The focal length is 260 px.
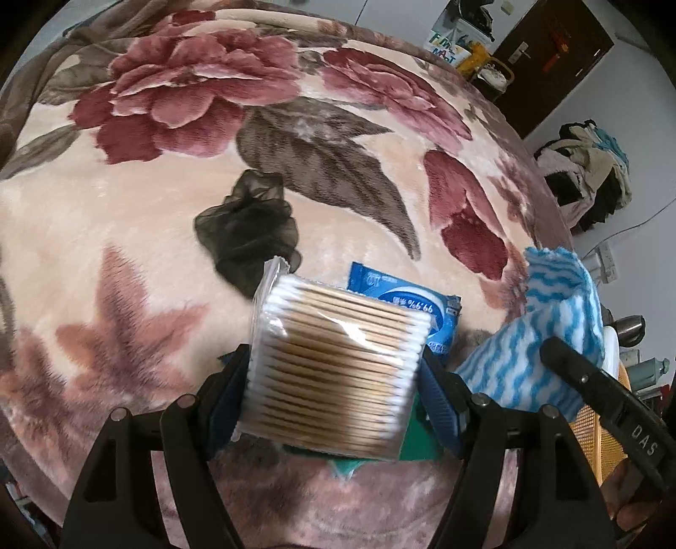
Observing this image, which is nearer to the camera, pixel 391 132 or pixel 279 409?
pixel 279 409

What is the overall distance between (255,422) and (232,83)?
0.517 meters

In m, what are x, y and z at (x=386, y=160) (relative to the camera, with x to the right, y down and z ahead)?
(0.071, -0.176, 0.345)

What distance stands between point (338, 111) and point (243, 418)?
1.393 feet

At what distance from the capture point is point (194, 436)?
0.060m

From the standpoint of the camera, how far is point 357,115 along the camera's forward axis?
36.2 centimetres

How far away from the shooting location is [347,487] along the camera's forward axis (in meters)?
0.179

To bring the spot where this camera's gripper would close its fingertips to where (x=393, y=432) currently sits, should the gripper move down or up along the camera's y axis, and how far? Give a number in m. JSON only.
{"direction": "down", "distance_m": 0.031}

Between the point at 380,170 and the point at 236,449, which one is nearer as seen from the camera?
the point at 236,449

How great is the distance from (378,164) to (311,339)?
1.022 ft

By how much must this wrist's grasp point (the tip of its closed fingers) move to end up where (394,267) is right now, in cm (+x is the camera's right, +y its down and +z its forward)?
(6.1, -5.1, 14.2)

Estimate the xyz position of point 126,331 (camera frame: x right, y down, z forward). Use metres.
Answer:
(-0.186, 0.044, 0.171)

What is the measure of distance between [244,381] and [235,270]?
0.110 metres

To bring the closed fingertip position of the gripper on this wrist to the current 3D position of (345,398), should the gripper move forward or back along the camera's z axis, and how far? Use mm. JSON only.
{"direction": "back", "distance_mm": 34}

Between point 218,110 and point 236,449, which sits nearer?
point 236,449

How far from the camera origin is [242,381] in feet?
0.300

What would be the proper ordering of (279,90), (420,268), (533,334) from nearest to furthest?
(533,334) < (420,268) < (279,90)

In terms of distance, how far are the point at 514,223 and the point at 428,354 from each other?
44.5 centimetres

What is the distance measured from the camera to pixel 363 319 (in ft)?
0.344

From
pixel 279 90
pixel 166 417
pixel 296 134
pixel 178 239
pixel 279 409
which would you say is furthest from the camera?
pixel 279 90

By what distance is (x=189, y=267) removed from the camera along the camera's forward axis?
0.674ft

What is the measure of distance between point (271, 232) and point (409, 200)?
0.710 feet

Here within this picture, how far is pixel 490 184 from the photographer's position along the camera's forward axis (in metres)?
0.432

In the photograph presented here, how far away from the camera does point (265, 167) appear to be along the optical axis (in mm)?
298

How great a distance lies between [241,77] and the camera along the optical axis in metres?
0.365

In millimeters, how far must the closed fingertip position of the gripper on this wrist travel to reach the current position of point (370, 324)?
34

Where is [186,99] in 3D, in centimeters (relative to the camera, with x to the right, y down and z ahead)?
(-26.3, -31.7, 31.1)
